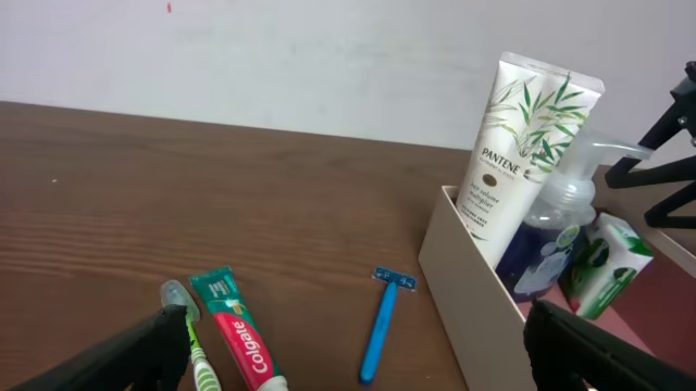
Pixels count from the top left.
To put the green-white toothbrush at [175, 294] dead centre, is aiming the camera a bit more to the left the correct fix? yes
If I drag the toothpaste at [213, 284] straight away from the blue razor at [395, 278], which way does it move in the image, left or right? left
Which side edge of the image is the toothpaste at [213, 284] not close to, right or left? right
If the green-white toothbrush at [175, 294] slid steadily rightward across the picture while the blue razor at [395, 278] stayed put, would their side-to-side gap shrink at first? yes
